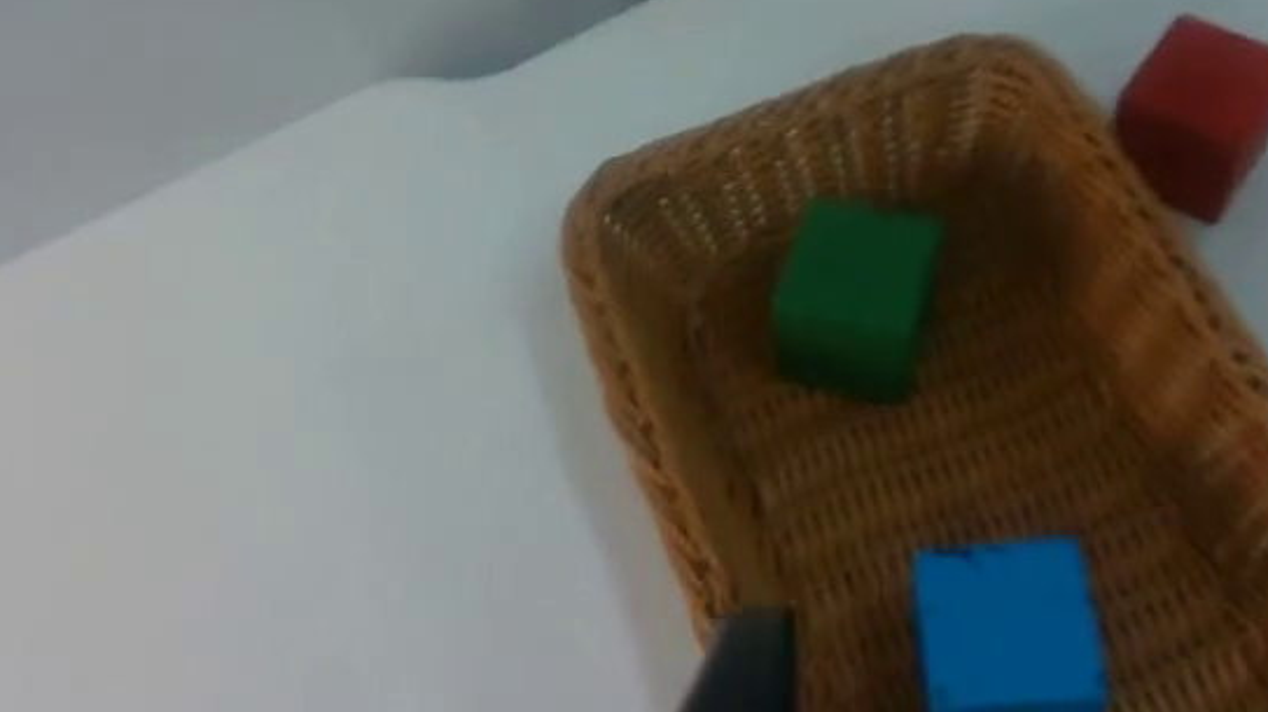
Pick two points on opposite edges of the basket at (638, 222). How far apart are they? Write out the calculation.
Actual span ~ 19.8 cm
Edges: (695, 620), (1266, 357)
Apparent span = sqrt((1266 - 695)**2 + (620 - 357)**2) = 629 px
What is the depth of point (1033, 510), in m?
0.493
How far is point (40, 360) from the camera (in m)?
0.585
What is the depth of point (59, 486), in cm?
55.2
